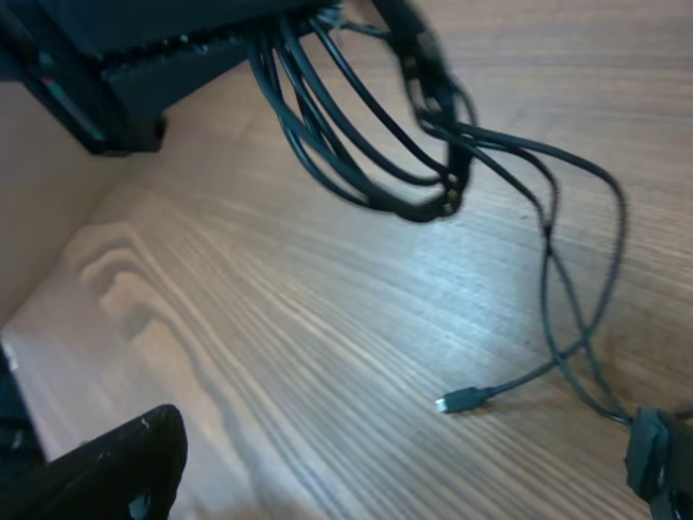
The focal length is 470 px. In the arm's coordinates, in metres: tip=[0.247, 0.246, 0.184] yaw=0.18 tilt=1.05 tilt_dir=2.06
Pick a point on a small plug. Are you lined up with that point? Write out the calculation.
Small plug: at (465, 399)
Where the gripper would land if lowered straight down: (586, 498)
Gap right in the picture: about -0.062 m
Gap up in the picture: about 0.057 m
Picture right, in the arm's axes = (cos(yaw), sin(yaw)) = (cos(0.18), sin(0.18)) = (0.984, 0.179)
Picture up, in the arm's axes = (-sin(yaw), cos(yaw)) = (-0.179, 0.984)
Move = gap right * picture right + gap up * picture up = -0.062 * (0.984, 0.179) + 0.057 * (-0.179, 0.984) = (-0.071, 0.045) m
New position = tip + move = (0.247, 0.246) + (-0.071, 0.045) = (0.176, 0.291) m
Distance to move = sqrt((-0.071)^2 + 0.045^2) = 0.084 m
Lined up (within 0.02 m)? 0.084 >= 0.02, so no
